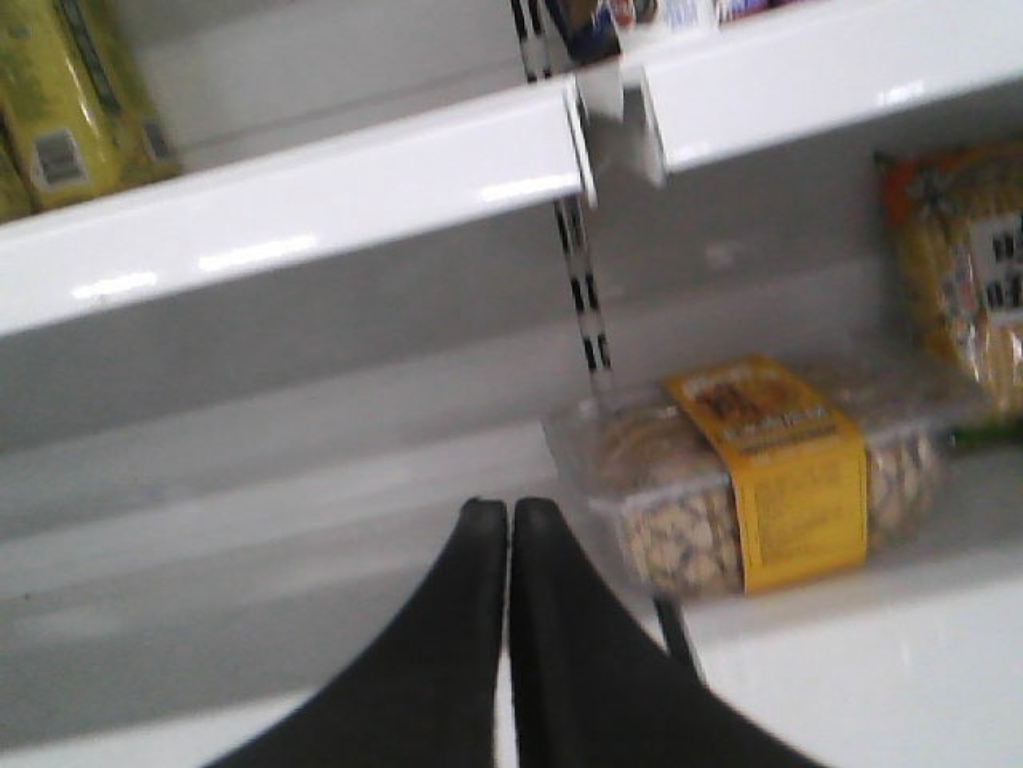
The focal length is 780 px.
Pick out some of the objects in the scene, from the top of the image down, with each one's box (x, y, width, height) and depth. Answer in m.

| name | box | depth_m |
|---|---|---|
| yellow package | [0, 0, 149, 208] | 0.451 |
| yellow package | [62, 0, 119, 181] | 0.530 |
| yellow package | [884, 142, 139, 274] | 0.532 |
| clear plastic food container | [545, 352, 438, 246] | 0.463 |

